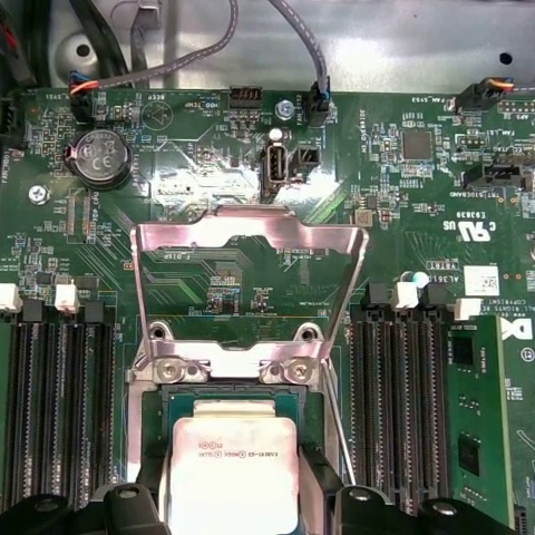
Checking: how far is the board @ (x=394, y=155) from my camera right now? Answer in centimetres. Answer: roughly 17.2 centimetres
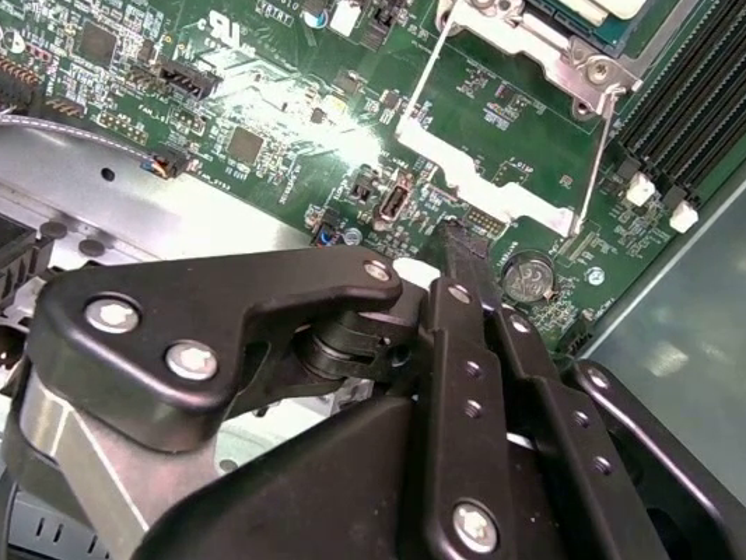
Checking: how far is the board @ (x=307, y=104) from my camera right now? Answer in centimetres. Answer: roughly 19.8 centimetres
